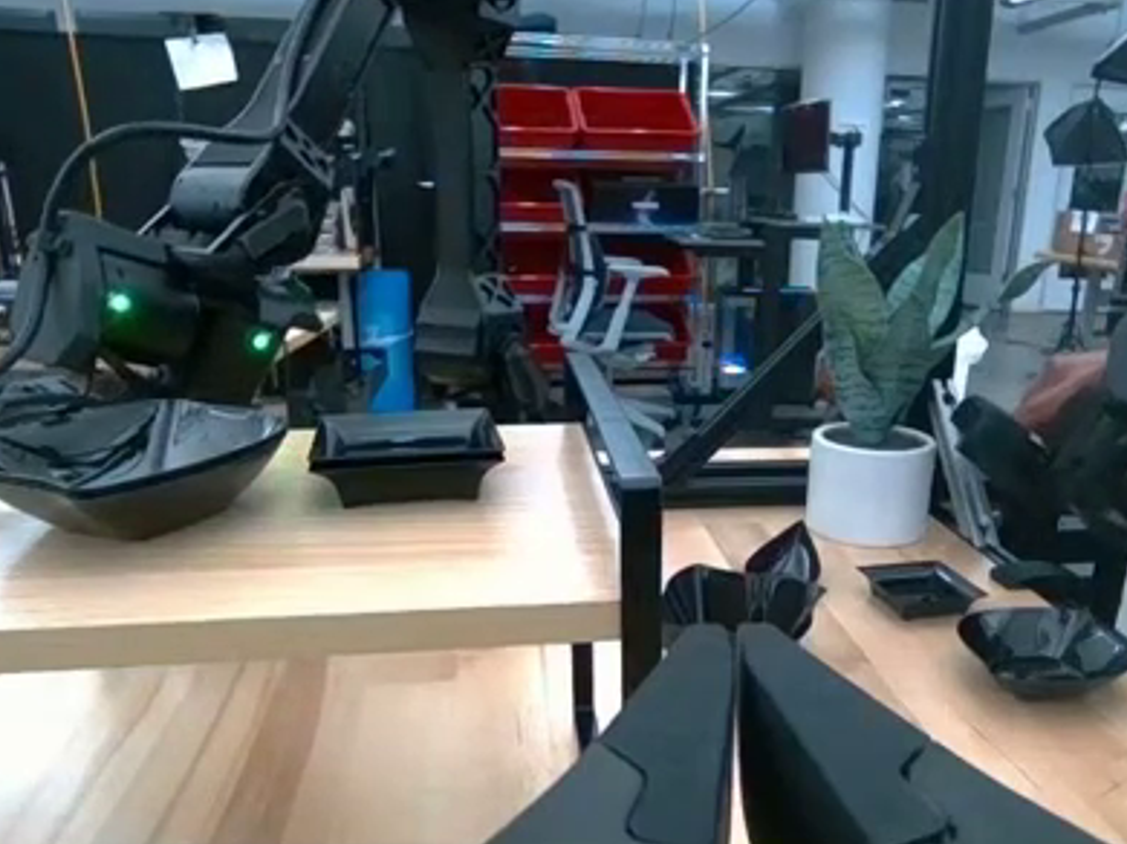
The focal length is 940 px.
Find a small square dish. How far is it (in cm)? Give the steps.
Pixel: (923, 591)
Edge pixels: (873, 595), (971, 586)
Size in the image = sqrt((971 - 873)^2 + (595 - 586)^2) = 98 px
Actual size ≈ 6.7 cm
Depth = focal length * actual size / size in the image = 940 * 6.7 / 98 = 64.3 cm
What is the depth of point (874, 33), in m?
3.93
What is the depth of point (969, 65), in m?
0.72
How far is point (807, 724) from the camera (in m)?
0.08
